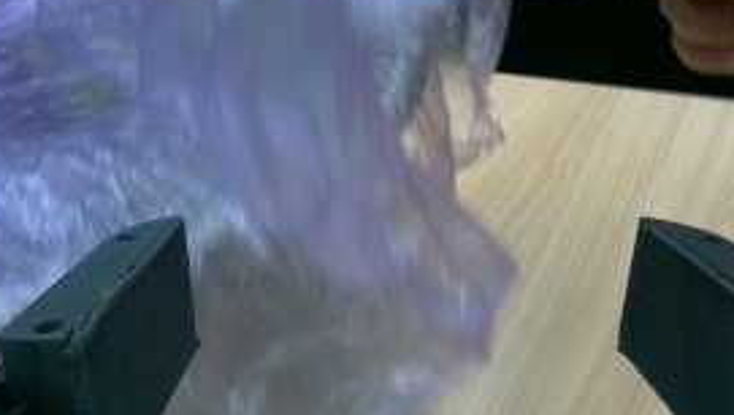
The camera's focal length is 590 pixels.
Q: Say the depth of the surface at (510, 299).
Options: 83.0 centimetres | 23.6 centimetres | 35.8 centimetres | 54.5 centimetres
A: 35.8 centimetres
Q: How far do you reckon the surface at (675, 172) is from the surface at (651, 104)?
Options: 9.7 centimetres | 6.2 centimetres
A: 9.7 centimetres
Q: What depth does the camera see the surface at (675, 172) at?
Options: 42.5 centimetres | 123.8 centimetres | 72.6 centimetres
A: 42.5 centimetres
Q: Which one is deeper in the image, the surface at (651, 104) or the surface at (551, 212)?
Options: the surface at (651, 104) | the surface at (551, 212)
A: the surface at (651, 104)
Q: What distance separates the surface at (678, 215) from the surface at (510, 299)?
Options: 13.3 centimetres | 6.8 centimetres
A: 13.3 centimetres
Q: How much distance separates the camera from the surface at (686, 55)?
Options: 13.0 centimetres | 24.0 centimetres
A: 24.0 centimetres
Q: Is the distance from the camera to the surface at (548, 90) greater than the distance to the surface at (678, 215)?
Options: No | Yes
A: Yes
